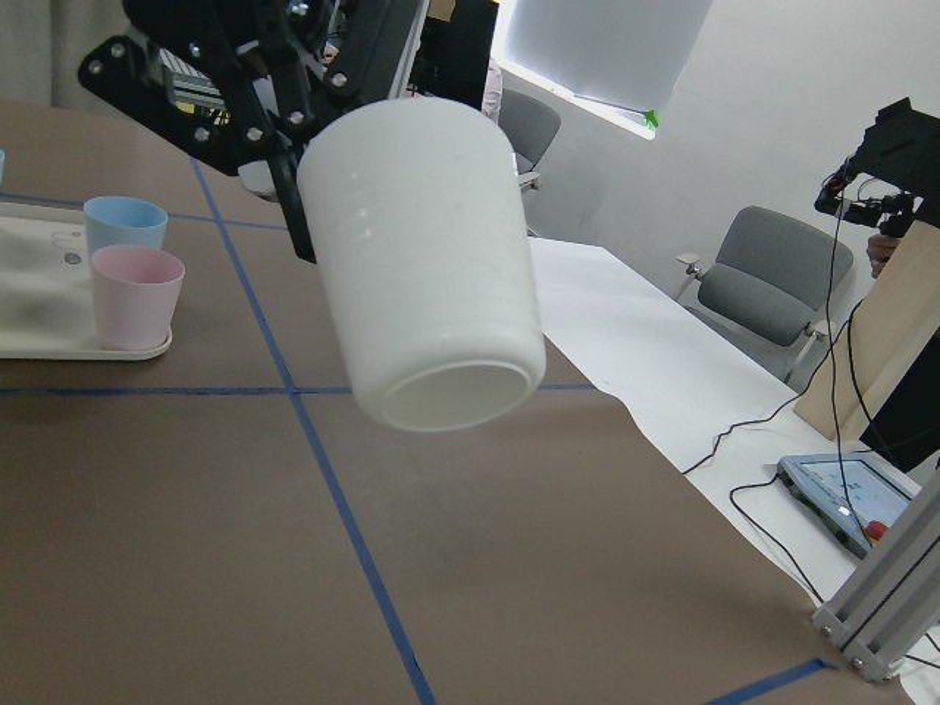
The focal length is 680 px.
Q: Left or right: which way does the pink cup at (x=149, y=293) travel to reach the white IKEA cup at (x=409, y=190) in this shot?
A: right
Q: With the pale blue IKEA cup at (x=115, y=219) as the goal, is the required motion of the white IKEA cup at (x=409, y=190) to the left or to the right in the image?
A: left
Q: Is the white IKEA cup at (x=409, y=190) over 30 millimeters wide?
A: yes
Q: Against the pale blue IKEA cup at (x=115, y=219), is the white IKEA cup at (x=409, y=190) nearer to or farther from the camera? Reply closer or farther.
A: closer
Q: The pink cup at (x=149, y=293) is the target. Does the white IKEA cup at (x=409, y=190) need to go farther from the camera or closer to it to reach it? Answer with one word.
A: farther
